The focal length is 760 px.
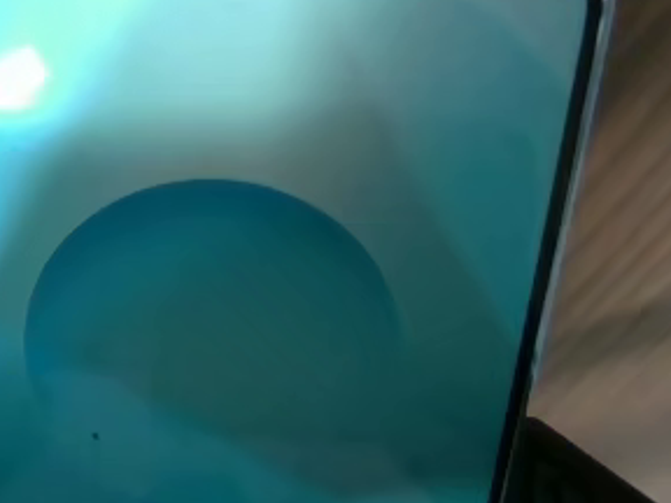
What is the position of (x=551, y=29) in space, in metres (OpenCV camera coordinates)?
(0.020, -0.021, 0.073)

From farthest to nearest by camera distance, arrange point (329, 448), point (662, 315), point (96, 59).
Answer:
1. point (662, 315)
2. point (329, 448)
3. point (96, 59)

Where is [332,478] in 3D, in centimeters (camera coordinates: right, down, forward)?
(-0.1, 2.6, 9.1)

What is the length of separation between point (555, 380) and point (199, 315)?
0.853ft

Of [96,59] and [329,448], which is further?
[329,448]

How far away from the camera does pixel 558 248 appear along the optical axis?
0.084 meters

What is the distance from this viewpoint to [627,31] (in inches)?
7.70

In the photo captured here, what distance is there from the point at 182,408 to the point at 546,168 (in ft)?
0.151

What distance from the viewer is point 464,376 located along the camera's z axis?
8.8 centimetres

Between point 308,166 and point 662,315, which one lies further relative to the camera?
point 662,315

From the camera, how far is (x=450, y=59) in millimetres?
73

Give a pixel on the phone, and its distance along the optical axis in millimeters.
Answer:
(217, 245), 78 millimeters

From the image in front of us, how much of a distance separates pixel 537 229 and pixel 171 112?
3.9 cm

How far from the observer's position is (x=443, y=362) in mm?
86

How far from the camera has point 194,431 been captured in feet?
0.282

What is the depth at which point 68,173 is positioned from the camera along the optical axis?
7.2 cm

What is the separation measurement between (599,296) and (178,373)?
0.223 metres

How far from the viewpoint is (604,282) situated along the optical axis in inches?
10.75
